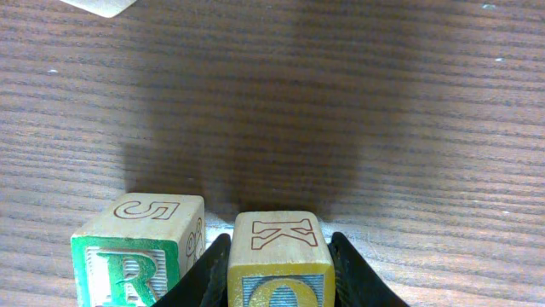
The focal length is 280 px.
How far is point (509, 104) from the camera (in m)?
0.097
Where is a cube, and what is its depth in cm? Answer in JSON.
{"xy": [281, 271], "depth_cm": 7.2}
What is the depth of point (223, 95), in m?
0.095
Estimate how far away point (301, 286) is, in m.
0.073
